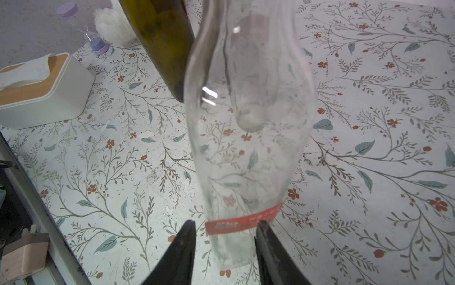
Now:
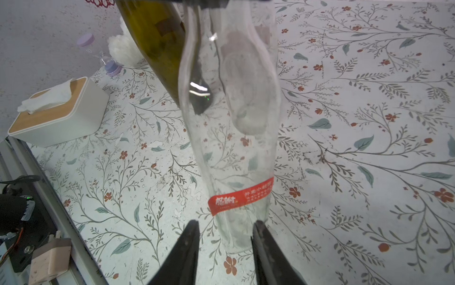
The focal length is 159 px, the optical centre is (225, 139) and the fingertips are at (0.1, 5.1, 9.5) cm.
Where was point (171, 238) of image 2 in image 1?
[161, 236]
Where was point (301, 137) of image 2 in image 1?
[302, 137]
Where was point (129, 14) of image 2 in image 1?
out of view
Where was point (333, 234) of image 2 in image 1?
[330, 239]
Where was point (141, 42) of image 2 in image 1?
[134, 19]
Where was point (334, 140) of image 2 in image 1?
[335, 142]
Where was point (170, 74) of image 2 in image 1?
[165, 58]
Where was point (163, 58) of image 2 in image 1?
[158, 39]
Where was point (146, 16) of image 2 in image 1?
out of view
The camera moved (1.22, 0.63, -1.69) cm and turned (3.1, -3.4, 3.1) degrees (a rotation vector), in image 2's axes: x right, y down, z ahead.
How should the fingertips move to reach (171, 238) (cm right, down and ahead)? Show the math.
Match in image 1: (161, 236)
Lens distortion: small, but non-square pixels can throw off triangulation
Depth by eye ~ 23.9 cm
Right of the camera ~ -8.2 cm
Down from the camera ~ 13.8 cm
From the fingertips = (right, down, depth) - fingertips = (-8.2, 13.8, 23.9) - (0.1, 5.1, 9.5) = (-8.3, 8.7, 14.4) cm
Between the fingers? no
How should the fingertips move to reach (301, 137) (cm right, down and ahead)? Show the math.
Match in image 1: (302, 137)
Lens distortion: small
Corrected for the turn = (302, 137) rotated by (-3.1, 3.4, -3.1) degrees = (314, 141)
Disparity in x = 314 - 301 = 13 px
Pixels from centre = 314 - 225 = 89 px
Depth = (focal length * move right - pixels from centre * move ahead) / disparity = (159 * 1.22 - 89 * (-1.69)) / 13 = (193.98 - (-150.41)) / 13 = 344.39 / 13 = 26.5 cm
Right of the camera = (x - centre x) * depth / focal length = (301 - 225) * 26.5 / 159 = 12.7 cm
Down from the camera = (y - centre y) * depth / focal length = (137 - 139) * 26.5 / 159 = -0.3 cm
From the fingertips = (right, down, depth) - fingertips = (12.7, -0.3, 26.5) - (0.1, 5.1, 9.5) = (12.6, -5.4, 17.0) cm
Between the fingers? no
